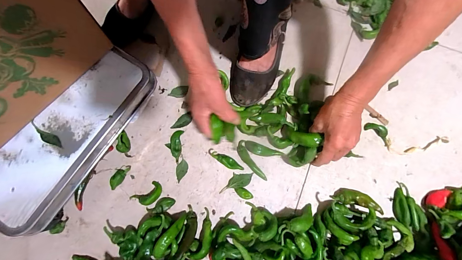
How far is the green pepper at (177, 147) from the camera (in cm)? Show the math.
Edge pixels: (180, 130), (176, 161)
Actual size ≈ 6.3 cm
Size in the image = √((180 − 176)² + (161 − 130)²) = 31 px
Focal length ≈ 220 px
Depth = focal length × actual size ÷ size in the image = 220 × 6.3 ÷ 31 = 44.7 cm
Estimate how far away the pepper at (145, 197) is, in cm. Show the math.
Edge pixels: (130, 199), (156, 181)
Actual size ≈ 5.9 cm
Size in the image = √((156 − 130)² + (199 − 181)²) = 32 px
Depth = focal length × actual size ÷ size in the image = 220 × 5.9 ÷ 32 = 40.6 cm
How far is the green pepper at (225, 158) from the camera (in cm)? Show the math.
Edge pixels: (210, 148), (240, 170)
Actual size ≈ 7.2 cm
Size in the image = √((240 − 210)² + (170 − 148)²) = 37 px
Depth = focal length × actual size ÷ size in the image = 220 × 7.2 ÷ 37 = 42.8 cm
